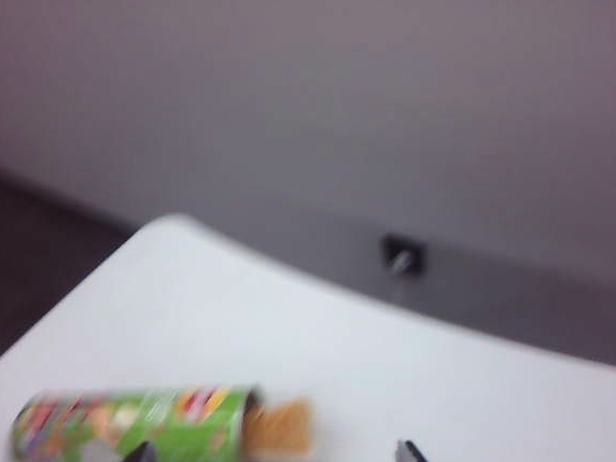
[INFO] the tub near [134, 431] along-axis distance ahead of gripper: 19.8 centimetres
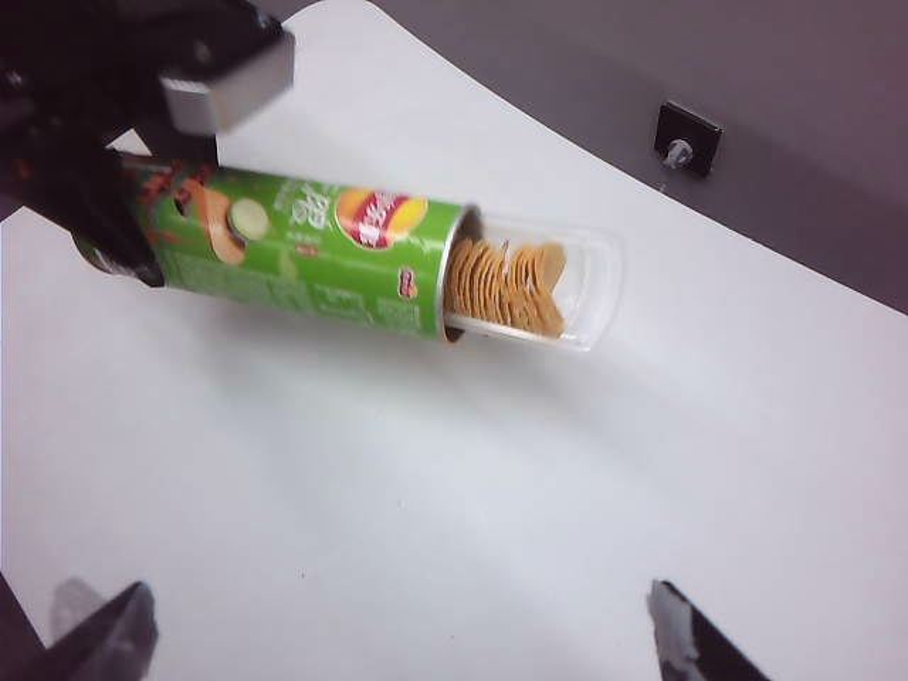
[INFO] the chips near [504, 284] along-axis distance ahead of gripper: 17.3 centimetres
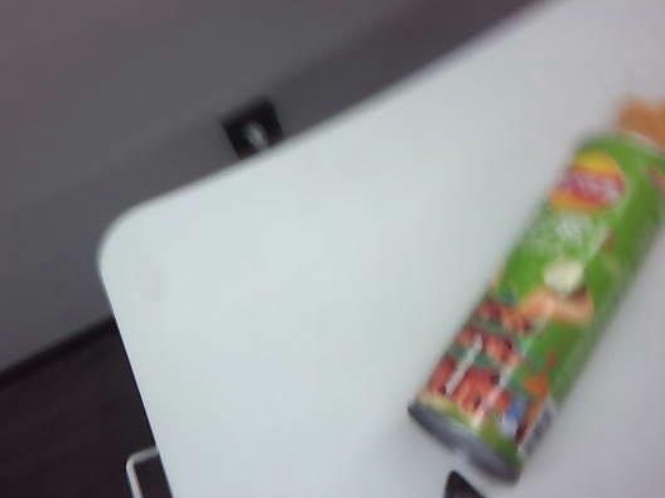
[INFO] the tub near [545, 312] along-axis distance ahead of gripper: 19.6 centimetres
